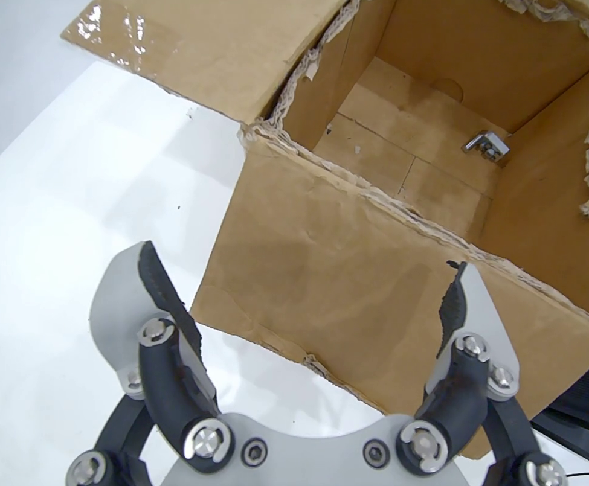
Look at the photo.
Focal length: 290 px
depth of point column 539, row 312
0.137 meters
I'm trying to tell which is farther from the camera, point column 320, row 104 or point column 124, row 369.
point column 320, row 104
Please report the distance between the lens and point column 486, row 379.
0.071 meters
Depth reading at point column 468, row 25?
0.292 meters
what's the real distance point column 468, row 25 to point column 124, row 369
0.416 meters
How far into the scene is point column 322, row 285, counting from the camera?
0.161 meters
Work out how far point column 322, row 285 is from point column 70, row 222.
0.269 meters
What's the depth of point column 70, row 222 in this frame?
0.287 meters
